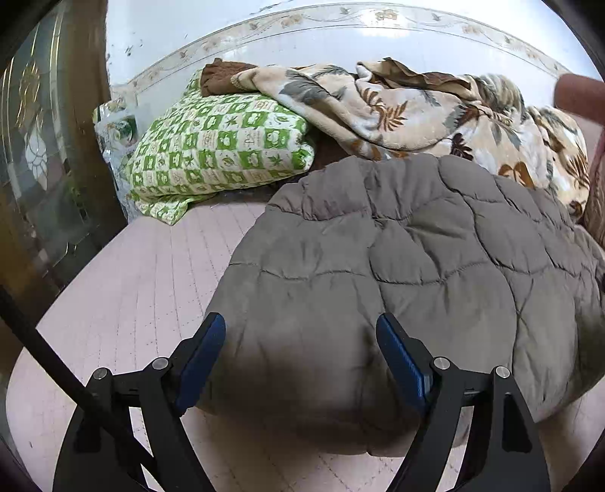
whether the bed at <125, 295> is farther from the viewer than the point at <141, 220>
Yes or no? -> no
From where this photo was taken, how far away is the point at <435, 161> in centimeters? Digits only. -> 21.6
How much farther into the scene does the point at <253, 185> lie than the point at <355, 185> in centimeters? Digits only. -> 21.3
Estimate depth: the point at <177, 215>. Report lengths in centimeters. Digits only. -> 47.6
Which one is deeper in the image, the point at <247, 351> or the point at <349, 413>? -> point at <247, 351>
